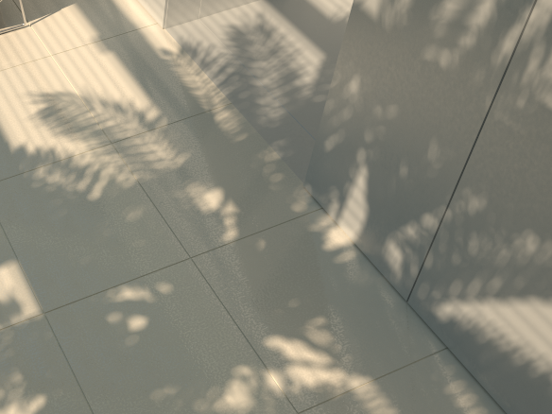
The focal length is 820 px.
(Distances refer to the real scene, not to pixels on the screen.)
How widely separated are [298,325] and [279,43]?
2.54 metres

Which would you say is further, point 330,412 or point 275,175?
point 275,175

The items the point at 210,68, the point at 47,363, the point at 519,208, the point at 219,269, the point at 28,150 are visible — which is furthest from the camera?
the point at 210,68

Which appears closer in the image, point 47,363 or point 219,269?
point 47,363

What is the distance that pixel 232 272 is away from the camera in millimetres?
4278

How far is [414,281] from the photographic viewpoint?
4051 millimetres

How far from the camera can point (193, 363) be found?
382 centimetres

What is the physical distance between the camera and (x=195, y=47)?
5905mm

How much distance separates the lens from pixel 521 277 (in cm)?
348

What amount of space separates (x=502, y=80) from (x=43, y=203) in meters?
2.55

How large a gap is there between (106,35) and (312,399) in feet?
11.2

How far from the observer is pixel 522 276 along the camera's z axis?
11.4 ft

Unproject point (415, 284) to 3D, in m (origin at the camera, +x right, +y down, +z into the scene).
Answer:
(0.67, 0.38, 4.07)

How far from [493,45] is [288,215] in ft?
4.98

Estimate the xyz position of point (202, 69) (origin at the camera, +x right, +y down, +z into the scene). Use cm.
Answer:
(-49, -90, 570)

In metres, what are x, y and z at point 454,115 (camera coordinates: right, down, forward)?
(0.75, -0.37, 3.71)

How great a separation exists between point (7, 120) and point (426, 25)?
2782 mm

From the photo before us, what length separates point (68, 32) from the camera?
19.9 ft

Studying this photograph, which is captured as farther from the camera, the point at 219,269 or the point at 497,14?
the point at 219,269

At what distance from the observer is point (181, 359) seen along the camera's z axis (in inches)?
151

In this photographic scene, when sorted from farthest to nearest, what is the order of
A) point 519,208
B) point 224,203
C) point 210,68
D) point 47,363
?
point 210,68, point 224,203, point 47,363, point 519,208

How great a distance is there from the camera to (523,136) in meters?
3.40

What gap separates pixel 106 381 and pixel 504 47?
219 centimetres
